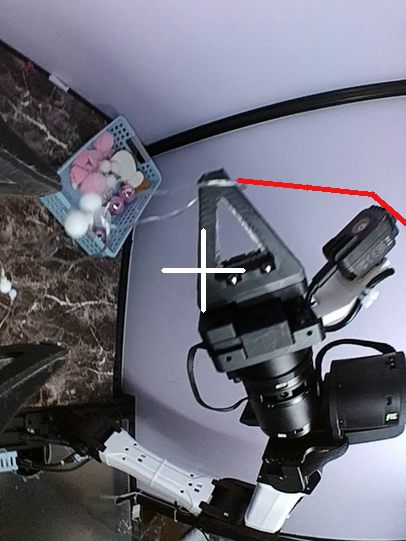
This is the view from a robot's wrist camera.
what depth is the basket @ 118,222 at 66.4 cm.
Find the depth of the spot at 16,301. 45.4 cm.
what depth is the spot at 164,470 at 38.0 cm.
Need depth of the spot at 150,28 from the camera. 45.2 cm.
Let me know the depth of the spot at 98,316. 62.7 cm.
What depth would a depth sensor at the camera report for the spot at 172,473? 37.8 cm.
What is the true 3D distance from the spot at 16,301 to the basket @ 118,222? 30.5 cm.
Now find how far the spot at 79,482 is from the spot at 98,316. 39.8 cm.
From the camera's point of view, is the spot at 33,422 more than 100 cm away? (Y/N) N.
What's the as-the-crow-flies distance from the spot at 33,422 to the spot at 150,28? 81.0 cm.
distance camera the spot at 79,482 47.8 cm.
